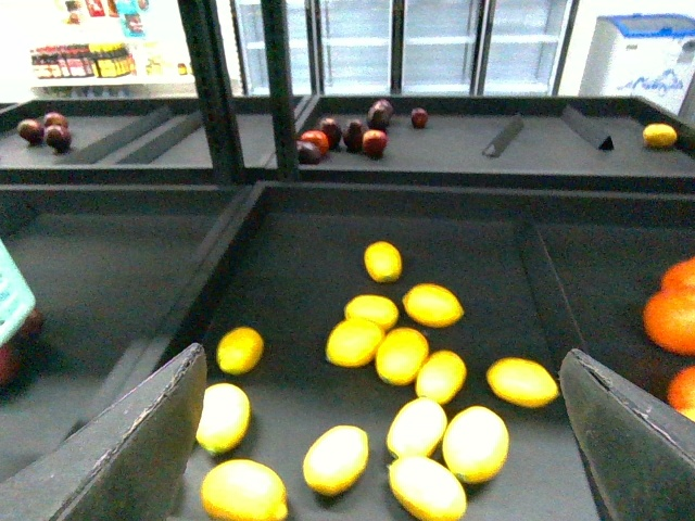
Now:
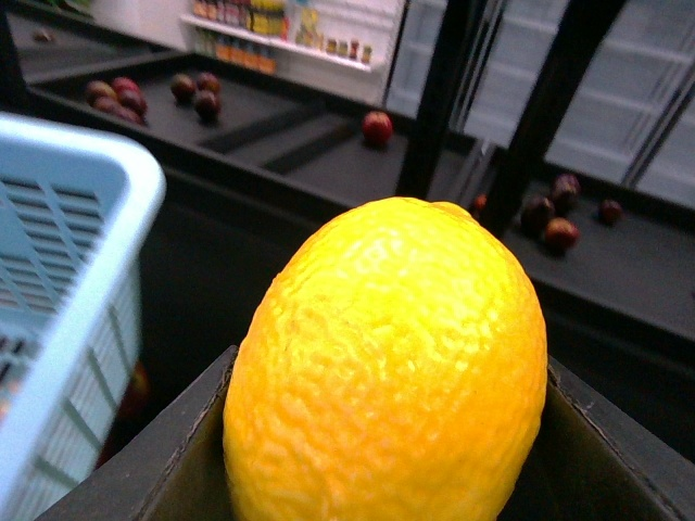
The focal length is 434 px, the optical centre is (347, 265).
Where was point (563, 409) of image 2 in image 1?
on the gripper
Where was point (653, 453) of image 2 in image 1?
on the gripper
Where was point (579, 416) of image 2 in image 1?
on the gripper
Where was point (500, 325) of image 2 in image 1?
moved
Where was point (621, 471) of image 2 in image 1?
on the gripper
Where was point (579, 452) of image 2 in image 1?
on the gripper
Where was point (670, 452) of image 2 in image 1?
on the gripper
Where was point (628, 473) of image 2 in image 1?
on the gripper
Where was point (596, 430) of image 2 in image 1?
on the gripper
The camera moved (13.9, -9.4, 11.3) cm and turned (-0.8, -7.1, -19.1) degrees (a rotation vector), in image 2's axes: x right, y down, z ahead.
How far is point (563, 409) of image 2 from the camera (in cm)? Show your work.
In image 1: it moves with the camera, so can't triangulate
Estimated depth: about 8.4 cm
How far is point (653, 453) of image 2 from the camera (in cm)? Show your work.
In image 1: it moves with the camera, so can't triangulate
Estimated depth: about 6.6 cm
